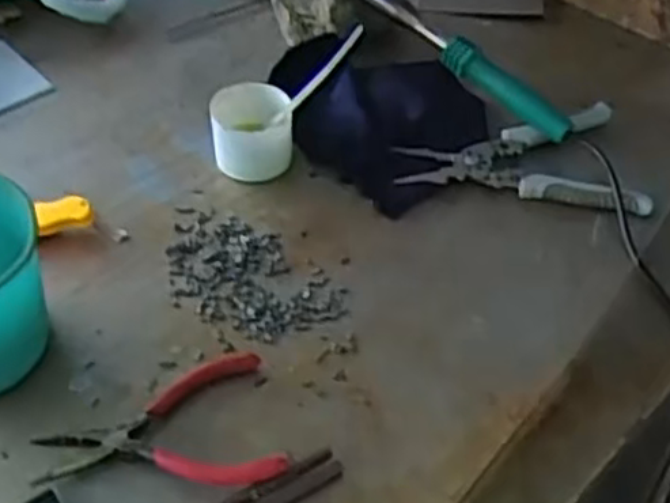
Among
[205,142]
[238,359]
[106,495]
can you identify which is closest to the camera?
[106,495]

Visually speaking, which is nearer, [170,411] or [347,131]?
[170,411]

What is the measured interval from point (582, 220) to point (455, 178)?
104 millimetres

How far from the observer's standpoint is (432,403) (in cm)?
61.1

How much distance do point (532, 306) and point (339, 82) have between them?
26.7cm

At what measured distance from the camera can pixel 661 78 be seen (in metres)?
0.863

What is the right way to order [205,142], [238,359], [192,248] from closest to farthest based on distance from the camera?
[238,359]
[192,248]
[205,142]

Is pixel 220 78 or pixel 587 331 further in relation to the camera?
pixel 220 78

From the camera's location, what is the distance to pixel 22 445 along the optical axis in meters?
0.574

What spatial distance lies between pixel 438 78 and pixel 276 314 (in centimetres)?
28.0

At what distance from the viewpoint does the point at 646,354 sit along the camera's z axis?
644 millimetres

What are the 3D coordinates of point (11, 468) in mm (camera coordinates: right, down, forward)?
(-196, 131, 562)

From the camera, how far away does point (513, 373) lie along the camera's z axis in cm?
62.8

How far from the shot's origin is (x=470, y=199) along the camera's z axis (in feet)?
2.430

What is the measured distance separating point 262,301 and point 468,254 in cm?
16.0

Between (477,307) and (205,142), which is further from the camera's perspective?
(205,142)

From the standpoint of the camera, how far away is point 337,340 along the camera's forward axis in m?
0.643

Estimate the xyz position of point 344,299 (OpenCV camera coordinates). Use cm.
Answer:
(0.7, 3.4, 66.9)

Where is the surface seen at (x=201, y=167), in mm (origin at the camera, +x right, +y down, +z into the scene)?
(-109, -68, 764)

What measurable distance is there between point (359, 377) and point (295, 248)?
0.127 m

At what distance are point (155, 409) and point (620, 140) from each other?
0.449 metres

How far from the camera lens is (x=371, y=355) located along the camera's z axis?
0.633m

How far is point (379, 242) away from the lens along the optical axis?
0.716 meters
